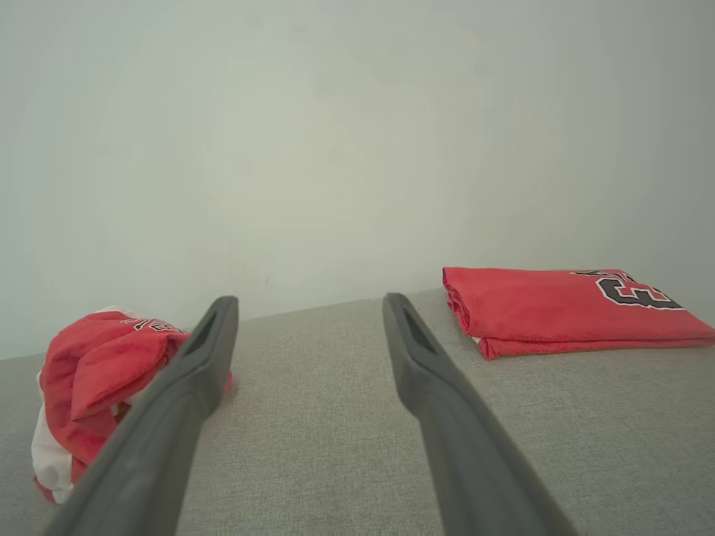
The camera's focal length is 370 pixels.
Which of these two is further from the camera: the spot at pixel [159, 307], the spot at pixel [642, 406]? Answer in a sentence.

The spot at pixel [159, 307], it's more distant.

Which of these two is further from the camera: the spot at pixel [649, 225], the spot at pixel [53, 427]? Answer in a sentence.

The spot at pixel [649, 225], it's more distant.

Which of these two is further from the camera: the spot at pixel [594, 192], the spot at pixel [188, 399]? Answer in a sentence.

The spot at pixel [594, 192], it's more distant.

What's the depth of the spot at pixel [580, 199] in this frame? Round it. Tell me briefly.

Maybe 64 cm.

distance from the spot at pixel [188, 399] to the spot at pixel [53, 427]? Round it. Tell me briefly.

25 cm or so.

